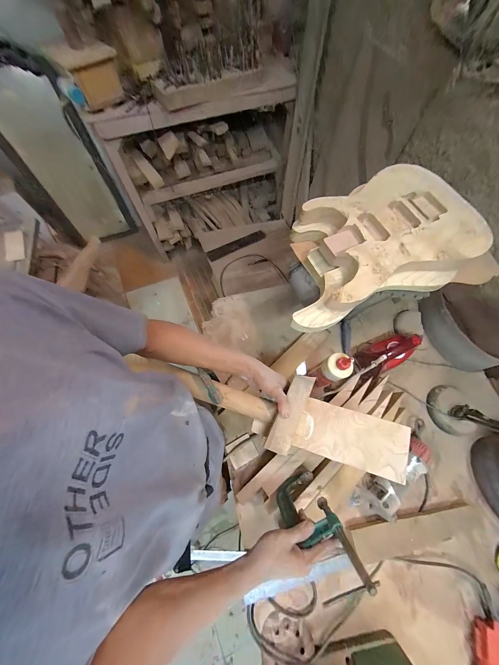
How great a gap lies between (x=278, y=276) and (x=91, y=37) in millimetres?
1136

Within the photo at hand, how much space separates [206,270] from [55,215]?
97.2cm

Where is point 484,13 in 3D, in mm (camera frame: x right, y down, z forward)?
(522, -708, 497)

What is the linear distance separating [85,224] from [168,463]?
1.992 metres

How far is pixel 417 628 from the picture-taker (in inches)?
19.87

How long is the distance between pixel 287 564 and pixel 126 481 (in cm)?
31.7

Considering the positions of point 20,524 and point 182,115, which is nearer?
point 20,524

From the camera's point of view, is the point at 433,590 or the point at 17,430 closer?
the point at 17,430

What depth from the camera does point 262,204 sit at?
5.565ft

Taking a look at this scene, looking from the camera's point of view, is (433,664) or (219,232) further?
(219,232)

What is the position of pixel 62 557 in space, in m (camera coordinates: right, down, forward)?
(-0.135, 0.163, 0.162)

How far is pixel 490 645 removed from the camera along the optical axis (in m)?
0.468

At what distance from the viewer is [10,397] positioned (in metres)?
0.162

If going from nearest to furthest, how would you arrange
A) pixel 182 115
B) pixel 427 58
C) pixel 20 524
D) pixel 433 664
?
pixel 20 524
pixel 433 664
pixel 427 58
pixel 182 115

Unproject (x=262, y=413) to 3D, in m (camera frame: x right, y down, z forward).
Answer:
(0.028, 0.177, 0.489)

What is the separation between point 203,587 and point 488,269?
878 millimetres

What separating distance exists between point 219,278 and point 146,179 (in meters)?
0.598

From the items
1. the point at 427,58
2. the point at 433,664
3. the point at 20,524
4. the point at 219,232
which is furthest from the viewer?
the point at 219,232

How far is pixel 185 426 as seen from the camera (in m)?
0.395

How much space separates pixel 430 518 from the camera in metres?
0.565

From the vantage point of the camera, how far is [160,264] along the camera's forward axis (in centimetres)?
160.1

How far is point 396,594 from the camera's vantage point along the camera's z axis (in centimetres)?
52.6

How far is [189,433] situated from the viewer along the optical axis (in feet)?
1.305
